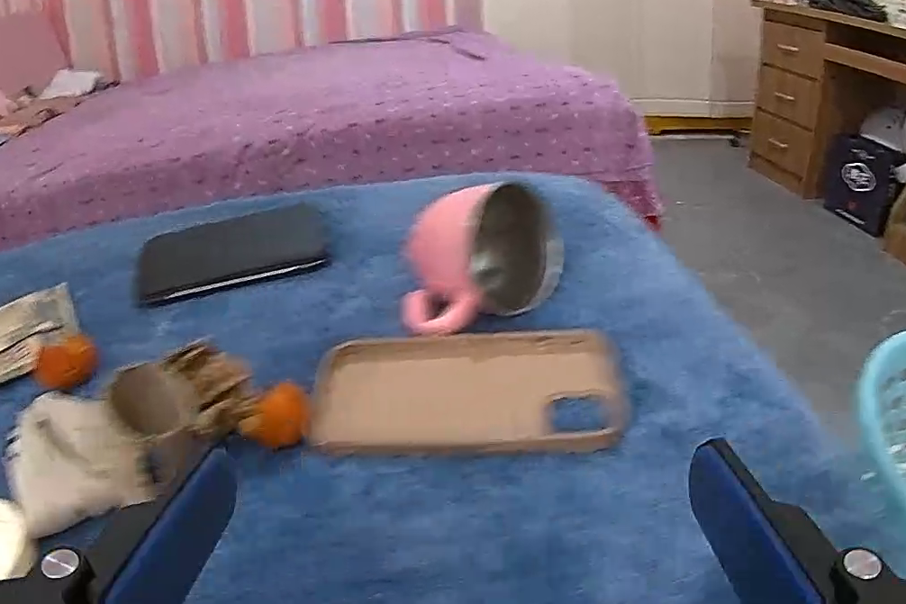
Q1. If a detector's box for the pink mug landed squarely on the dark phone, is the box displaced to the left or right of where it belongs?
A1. left

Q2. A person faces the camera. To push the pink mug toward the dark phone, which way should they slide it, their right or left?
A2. right

